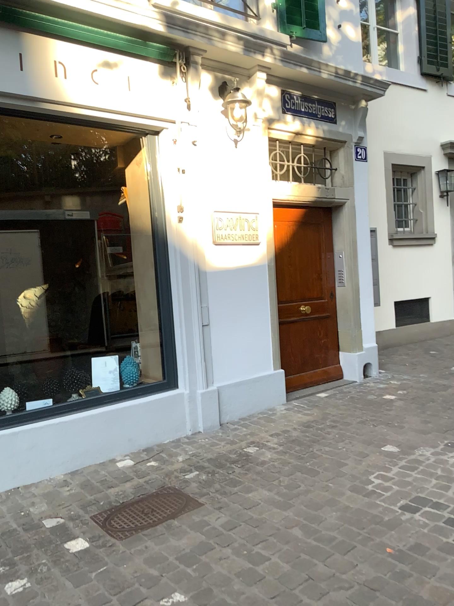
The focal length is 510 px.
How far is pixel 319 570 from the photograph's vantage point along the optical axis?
7.25ft

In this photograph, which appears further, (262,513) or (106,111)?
(106,111)

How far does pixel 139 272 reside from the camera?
14.7ft

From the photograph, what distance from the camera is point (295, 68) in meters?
4.44

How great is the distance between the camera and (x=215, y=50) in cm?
379

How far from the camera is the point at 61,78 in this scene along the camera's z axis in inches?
129

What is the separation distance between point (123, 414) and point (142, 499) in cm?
70

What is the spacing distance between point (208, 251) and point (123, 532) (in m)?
2.15

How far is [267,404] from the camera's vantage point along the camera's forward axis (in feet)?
14.5

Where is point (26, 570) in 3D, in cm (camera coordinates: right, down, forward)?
(-92, 126, 233)

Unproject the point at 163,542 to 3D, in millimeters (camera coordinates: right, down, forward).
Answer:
(-315, 1230, 2533)

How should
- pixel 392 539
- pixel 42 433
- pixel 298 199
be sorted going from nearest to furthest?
pixel 392 539 < pixel 42 433 < pixel 298 199

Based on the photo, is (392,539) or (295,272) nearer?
(392,539)

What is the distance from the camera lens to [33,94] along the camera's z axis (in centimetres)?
316

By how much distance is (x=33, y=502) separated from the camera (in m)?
3.04

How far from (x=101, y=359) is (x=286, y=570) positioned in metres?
2.40

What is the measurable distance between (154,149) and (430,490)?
2.97 meters

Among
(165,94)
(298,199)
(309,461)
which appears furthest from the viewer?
(298,199)

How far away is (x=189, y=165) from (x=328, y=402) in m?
2.60

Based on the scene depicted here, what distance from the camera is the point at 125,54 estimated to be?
351cm

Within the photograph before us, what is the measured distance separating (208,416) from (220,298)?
94 centimetres

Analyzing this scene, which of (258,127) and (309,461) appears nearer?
(309,461)

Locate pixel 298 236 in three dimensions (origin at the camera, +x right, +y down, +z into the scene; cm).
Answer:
(69, -57, 484)
